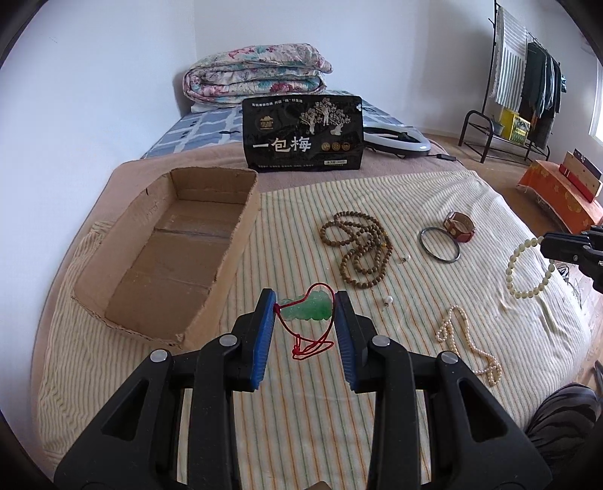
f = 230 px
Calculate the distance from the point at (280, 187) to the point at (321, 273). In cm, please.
19.8 cm.

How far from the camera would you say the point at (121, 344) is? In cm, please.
18.5 cm.

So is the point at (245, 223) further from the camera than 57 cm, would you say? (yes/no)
No.

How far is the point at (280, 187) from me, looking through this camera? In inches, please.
15.9 in.

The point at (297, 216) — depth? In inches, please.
13.5 in.

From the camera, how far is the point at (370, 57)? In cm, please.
126.4 cm.

